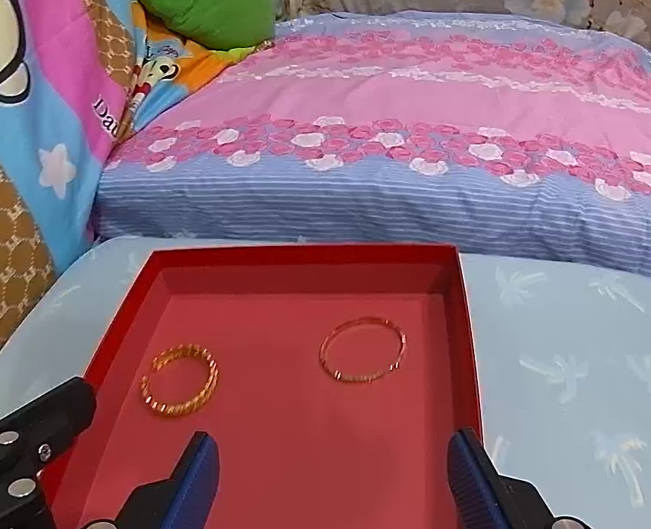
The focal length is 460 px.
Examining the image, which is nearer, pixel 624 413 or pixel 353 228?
pixel 624 413

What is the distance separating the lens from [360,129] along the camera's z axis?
537 mm

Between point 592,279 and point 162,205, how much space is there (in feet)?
1.457

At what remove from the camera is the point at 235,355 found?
1.092 feet

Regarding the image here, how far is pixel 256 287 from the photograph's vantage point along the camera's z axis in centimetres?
37.6

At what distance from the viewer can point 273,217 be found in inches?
18.94

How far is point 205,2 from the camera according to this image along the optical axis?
2.558ft

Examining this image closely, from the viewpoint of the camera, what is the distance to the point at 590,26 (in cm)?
89.8

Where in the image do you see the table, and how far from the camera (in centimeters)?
[632, 392], 26.5 centimeters

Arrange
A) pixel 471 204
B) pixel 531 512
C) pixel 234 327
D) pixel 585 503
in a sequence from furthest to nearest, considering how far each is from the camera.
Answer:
pixel 471 204 → pixel 234 327 → pixel 585 503 → pixel 531 512

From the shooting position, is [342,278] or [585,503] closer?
[585,503]

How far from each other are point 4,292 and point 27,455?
1.196ft

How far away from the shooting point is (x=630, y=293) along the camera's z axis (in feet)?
1.111

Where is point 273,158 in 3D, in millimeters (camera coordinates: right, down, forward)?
(-55, -115, 492)

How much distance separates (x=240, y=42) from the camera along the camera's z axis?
2.819 feet

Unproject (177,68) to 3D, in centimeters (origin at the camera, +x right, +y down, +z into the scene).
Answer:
(-25.0, -34.4, 72.6)

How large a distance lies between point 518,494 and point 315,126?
0.519 metres

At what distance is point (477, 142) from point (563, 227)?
5.91 inches
